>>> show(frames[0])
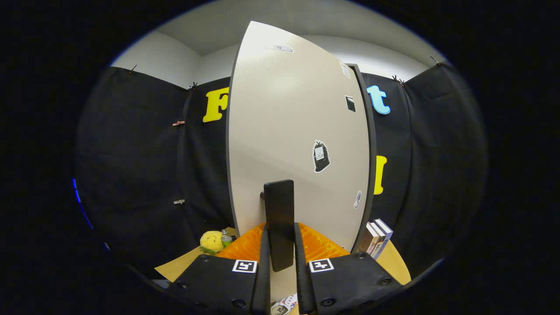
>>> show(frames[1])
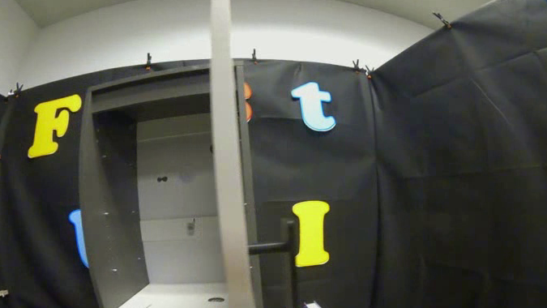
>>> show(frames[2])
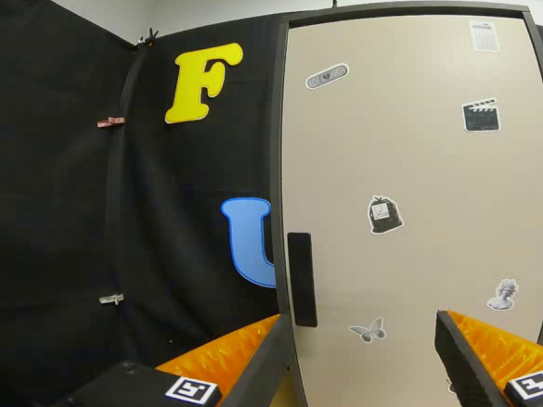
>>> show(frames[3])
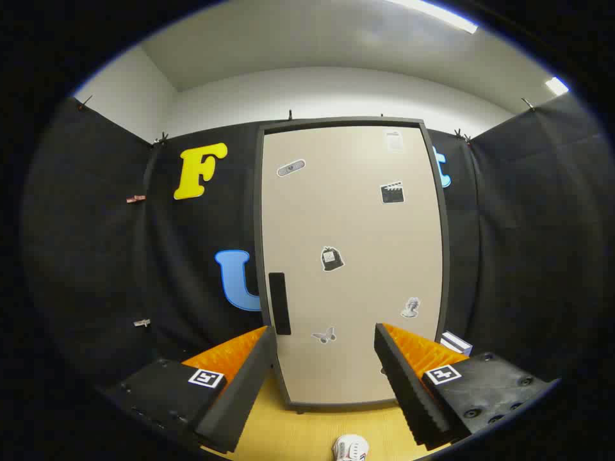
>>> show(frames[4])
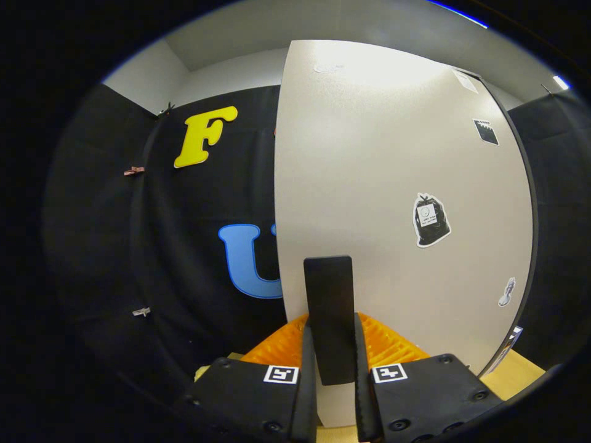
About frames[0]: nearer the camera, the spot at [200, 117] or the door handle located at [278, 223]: The door handle located at [278, 223]
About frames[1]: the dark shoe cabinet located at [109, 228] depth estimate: 54.7 cm
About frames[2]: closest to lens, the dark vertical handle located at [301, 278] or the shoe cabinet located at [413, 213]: The shoe cabinet
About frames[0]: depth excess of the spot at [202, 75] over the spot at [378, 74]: 17.9 cm
